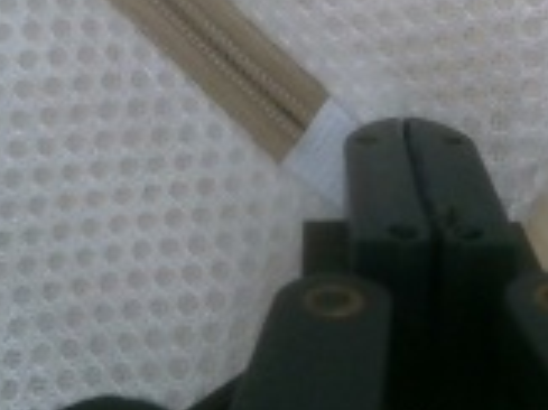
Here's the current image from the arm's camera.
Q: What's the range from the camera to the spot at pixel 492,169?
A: 0.093 meters
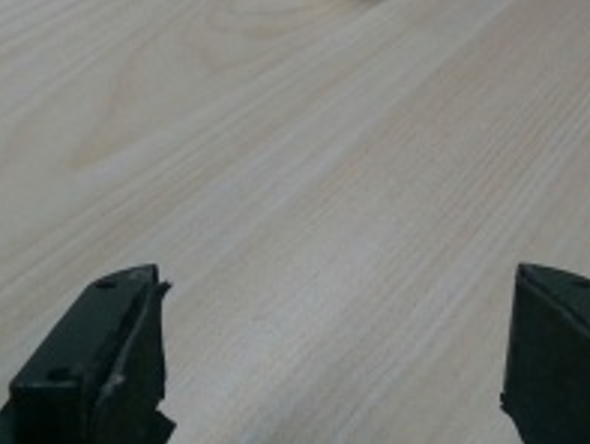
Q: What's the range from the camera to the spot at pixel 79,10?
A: 0.230 meters
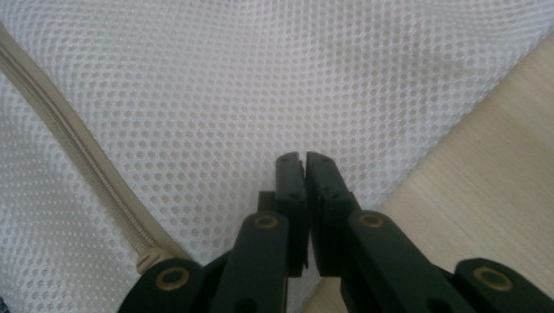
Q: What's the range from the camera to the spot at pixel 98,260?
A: 0.097 meters
